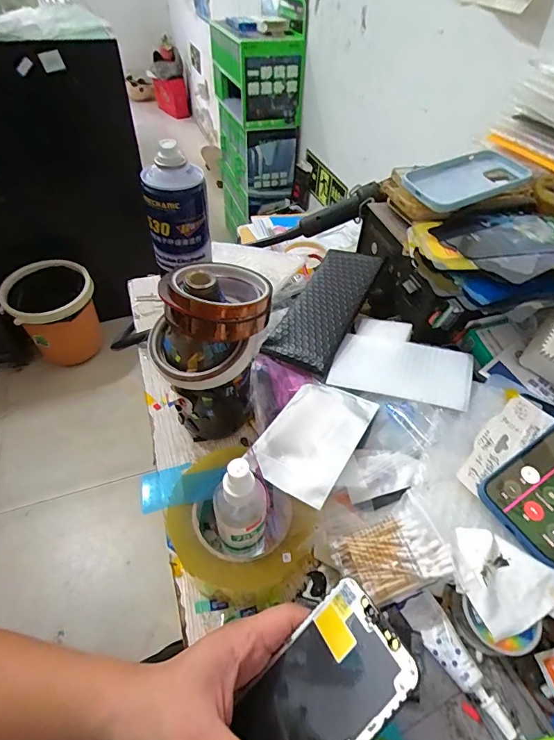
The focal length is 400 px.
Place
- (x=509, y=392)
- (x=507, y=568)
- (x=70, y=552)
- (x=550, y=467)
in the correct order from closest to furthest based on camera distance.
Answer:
(x=507, y=568)
(x=550, y=467)
(x=509, y=392)
(x=70, y=552)

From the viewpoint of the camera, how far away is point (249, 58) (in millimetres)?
1335

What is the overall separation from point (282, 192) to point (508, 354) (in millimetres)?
1471

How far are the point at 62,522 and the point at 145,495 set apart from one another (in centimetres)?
94.1

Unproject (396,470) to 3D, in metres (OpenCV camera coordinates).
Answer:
(0.111, 0.092, 0.368)

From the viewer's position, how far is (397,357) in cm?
43.6

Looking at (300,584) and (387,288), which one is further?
(387,288)

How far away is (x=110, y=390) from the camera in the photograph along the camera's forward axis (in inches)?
54.41

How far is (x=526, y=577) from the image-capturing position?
306mm

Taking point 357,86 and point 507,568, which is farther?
point 357,86

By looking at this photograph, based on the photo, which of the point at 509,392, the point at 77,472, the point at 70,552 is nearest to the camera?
the point at 509,392

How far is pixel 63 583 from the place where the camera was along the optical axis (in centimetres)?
101.1

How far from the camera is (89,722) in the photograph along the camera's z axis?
0.793ft

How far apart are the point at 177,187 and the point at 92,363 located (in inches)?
47.77

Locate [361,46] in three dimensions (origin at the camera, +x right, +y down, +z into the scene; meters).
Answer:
(0.240, -0.921, 1.128)

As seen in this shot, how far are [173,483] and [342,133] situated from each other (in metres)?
1.430

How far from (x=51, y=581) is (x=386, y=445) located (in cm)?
103.2

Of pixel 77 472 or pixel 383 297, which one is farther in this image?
pixel 77 472

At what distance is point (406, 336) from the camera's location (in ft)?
1.482

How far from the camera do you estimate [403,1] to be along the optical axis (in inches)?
39.27

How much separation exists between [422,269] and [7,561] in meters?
1.200

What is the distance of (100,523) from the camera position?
1.078m

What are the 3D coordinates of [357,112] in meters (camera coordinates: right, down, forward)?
(0.263, -0.844, 1.299)
